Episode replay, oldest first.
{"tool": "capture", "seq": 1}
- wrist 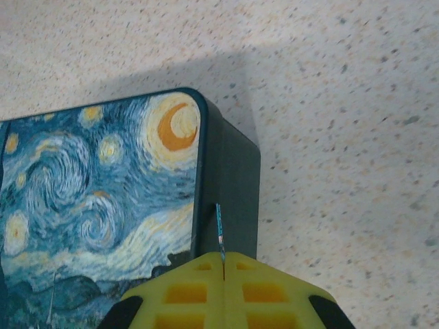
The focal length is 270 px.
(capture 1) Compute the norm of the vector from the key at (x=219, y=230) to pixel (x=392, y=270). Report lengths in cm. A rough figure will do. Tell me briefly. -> The key at (x=219, y=230) and pixel (x=392, y=270) are 9cm apart.
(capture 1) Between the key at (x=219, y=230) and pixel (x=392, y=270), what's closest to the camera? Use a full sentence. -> Comparing the key at (x=219, y=230) with pixel (x=392, y=270), the nearer to the camera is the key at (x=219, y=230).
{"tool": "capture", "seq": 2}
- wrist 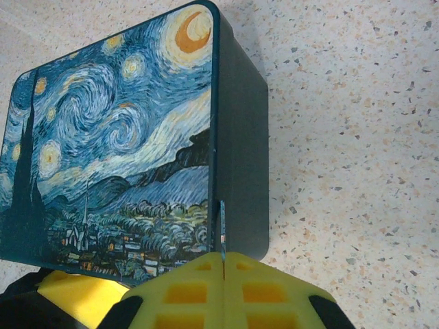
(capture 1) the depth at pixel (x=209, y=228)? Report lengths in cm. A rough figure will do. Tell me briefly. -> Pixel (x=209, y=228) is at a depth of 10cm.
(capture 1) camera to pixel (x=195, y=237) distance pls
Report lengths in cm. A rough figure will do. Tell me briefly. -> In camera coordinates, pixel (x=195, y=237) has a depth of 10cm.
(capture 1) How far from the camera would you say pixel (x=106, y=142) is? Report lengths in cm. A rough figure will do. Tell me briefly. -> The image puts pixel (x=106, y=142) at a depth of 12cm.
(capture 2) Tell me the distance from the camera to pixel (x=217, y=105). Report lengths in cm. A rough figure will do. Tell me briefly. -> In camera coordinates, pixel (x=217, y=105) has a depth of 11cm.
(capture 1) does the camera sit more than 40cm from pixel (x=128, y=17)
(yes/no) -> No
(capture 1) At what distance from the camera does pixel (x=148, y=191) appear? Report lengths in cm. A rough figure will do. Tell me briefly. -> The depth of pixel (x=148, y=191) is 11cm.
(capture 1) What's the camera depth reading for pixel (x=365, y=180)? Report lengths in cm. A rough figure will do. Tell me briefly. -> Pixel (x=365, y=180) sits 14cm from the camera.
